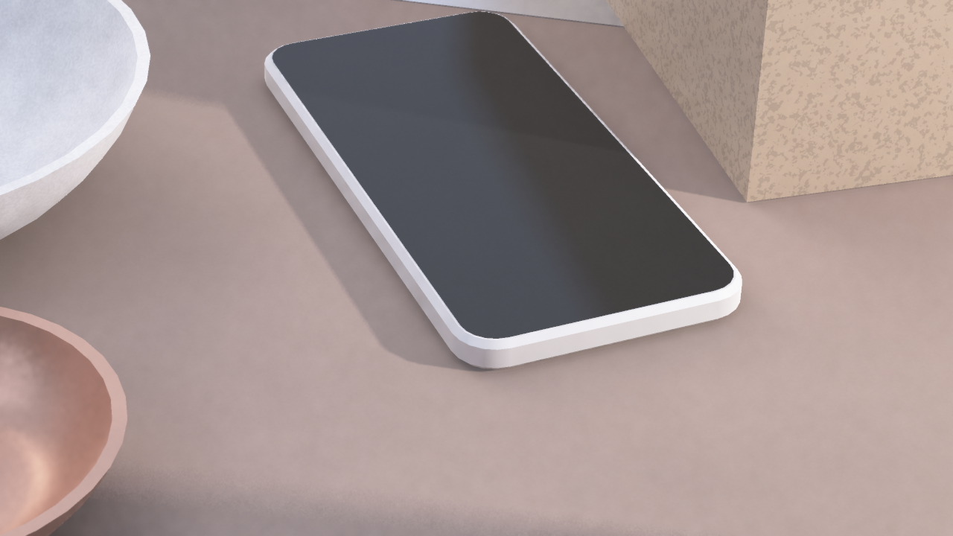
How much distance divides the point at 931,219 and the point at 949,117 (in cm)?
2.7

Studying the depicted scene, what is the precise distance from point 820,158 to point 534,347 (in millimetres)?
104

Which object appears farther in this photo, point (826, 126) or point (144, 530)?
point (826, 126)

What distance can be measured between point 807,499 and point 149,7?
264mm

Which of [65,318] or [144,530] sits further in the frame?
[65,318]

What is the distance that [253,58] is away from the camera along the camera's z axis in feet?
2.06

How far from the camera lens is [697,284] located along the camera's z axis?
1.731 feet

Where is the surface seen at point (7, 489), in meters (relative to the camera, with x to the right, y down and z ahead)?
(-0.094, 0.045, 0.467)

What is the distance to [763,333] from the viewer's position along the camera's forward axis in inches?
20.72

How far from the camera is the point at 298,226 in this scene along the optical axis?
0.56 m

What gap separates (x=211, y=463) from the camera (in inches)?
18.99

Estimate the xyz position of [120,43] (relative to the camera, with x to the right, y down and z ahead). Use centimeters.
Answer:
(-8.7, -5.5, 56.6)

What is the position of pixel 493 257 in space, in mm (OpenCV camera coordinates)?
(4, -2, 534)

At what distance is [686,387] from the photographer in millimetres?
508

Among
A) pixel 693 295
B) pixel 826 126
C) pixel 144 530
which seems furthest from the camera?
pixel 826 126

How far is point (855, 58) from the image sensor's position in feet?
1.83

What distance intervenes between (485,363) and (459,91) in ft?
0.36

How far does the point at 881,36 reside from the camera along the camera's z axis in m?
0.56

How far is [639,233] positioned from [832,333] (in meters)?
0.05

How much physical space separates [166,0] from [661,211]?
177mm

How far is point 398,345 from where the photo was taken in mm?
519

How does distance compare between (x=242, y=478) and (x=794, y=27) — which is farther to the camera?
(x=794, y=27)

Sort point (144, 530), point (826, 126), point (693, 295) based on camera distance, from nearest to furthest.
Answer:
point (144, 530)
point (693, 295)
point (826, 126)
